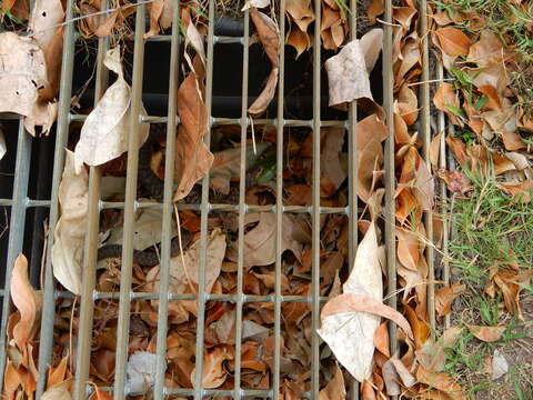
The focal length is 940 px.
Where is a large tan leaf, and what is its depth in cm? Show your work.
Pixel: (358, 311)
Opposite edges: (351, 373), (378, 196)
Apparent span = √((378 - 351)² + (373 - 196)²) = 179 px
Real span ≈ 13.9 cm
Depth = focal length · real span / apparent span = 940 · 13.9 / 179 = 73.0 cm
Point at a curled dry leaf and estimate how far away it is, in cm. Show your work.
Pixel: (191, 132)
Opposite edges: (185, 196), (197, 56)
Apparent span = √((197 - 185)² + (196 - 56)²) = 141 px
Real span ≈ 11.1 cm
Depth = focal length · real span / apparent span = 940 · 11.1 / 141 = 74.0 cm
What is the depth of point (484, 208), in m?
0.768
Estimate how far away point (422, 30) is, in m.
0.769
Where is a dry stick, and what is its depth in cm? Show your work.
Pixel: (181, 250)
Opposite edges: (174, 202), (192, 292)
Apparent span = √((192 - 174)² + (292 - 202)²) = 92 px
Real span ≈ 7.5 cm
Depth = focal length · real span / apparent span = 940 · 7.5 / 92 = 76.6 cm
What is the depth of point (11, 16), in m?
0.762
